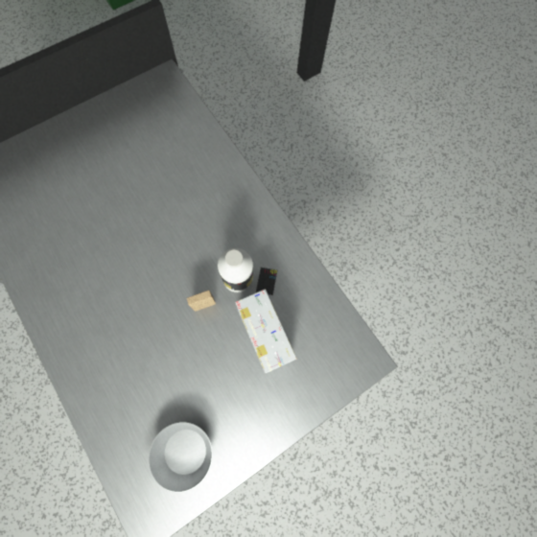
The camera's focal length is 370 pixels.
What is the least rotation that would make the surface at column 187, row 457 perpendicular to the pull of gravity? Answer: 0°
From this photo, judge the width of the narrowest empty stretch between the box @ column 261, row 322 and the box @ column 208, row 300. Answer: 5 cm
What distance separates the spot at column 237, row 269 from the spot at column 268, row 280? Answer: 12 cm
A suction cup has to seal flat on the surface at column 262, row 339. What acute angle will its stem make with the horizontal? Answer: 90°
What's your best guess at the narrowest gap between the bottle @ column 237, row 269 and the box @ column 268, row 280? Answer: 1 cm
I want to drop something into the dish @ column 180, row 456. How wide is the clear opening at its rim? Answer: 11 cm
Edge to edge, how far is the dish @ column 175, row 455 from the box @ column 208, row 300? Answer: 20 cm
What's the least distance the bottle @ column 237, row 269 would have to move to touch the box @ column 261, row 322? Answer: 4 cm
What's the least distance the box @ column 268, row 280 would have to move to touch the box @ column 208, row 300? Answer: 9 cm
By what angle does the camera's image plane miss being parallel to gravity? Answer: 74°
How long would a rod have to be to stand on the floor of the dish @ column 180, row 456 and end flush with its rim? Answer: 4 cm
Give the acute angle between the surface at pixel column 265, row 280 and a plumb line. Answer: 90°
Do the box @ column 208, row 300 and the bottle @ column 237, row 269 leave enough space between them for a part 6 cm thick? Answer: nope
